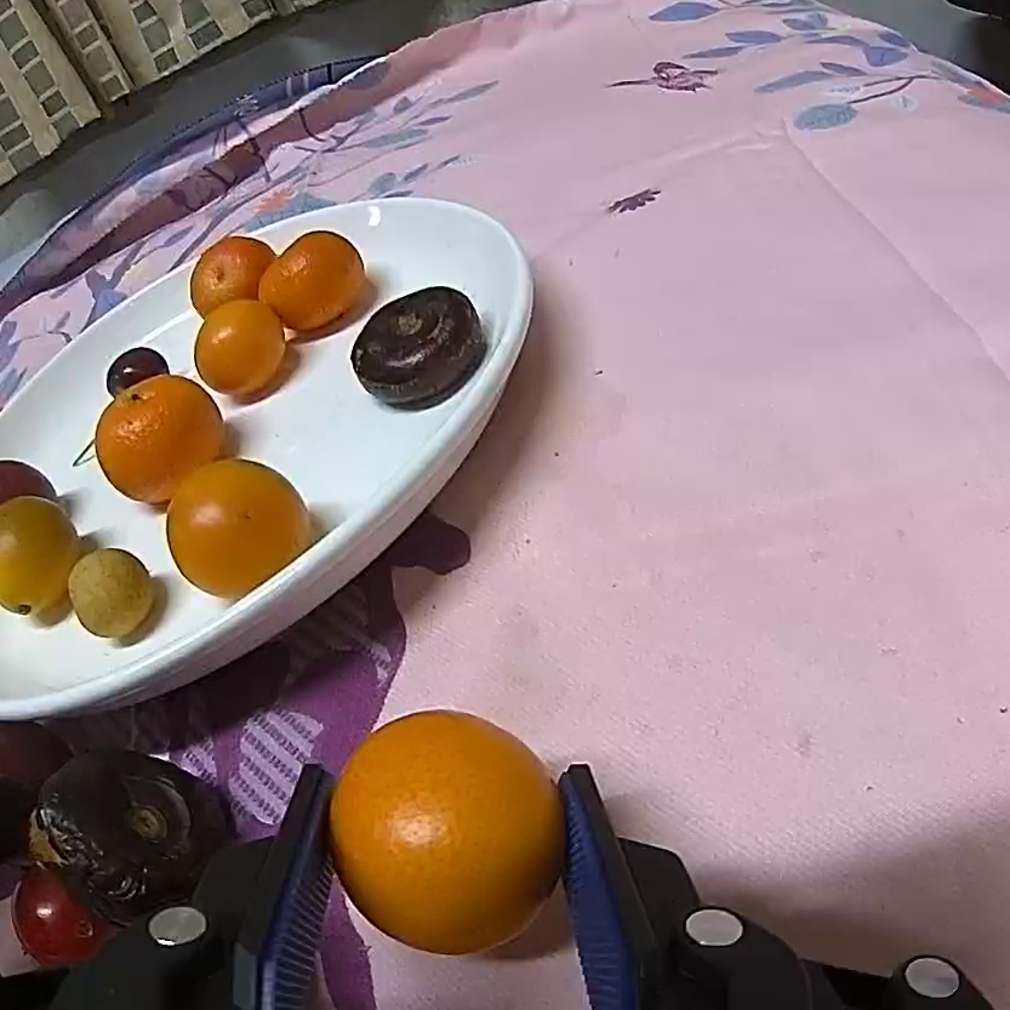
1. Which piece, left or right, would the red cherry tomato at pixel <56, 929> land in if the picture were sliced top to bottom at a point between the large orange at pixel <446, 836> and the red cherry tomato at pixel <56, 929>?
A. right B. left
B
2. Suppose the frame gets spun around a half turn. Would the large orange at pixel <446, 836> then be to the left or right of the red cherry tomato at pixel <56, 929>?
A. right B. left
B
